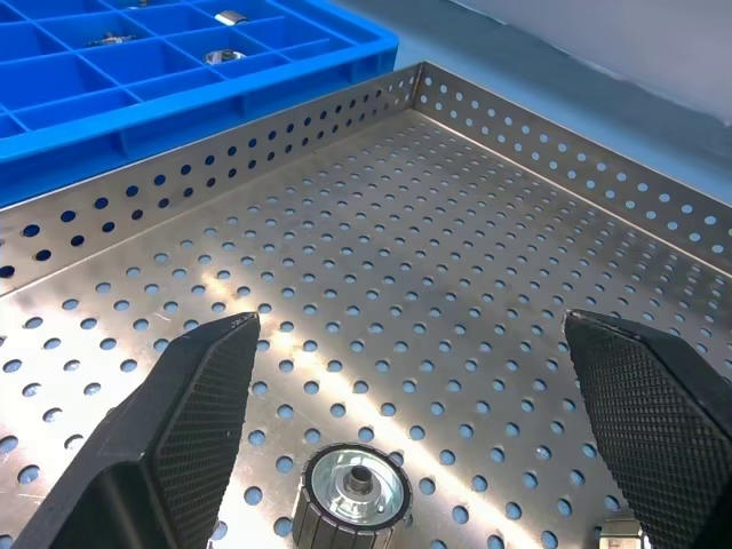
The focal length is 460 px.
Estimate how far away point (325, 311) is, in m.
0.235
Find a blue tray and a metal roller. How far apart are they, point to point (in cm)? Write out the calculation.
Blue tray: at (52, 77), depth ≈ 28.2 cm
Metal roller: at (355, 498), depth ≈ 14.5 cm
Offset in the image plane ≈ 27.4 cm
Depth offset = 28.2 - 14.5 = 13.7 cm
Straight-line distance = √(offset in the image plane² + depth offset²) = √(27.4² + 13.7²) = 30.6 cm
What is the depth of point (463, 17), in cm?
57.8
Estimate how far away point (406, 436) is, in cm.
19.6
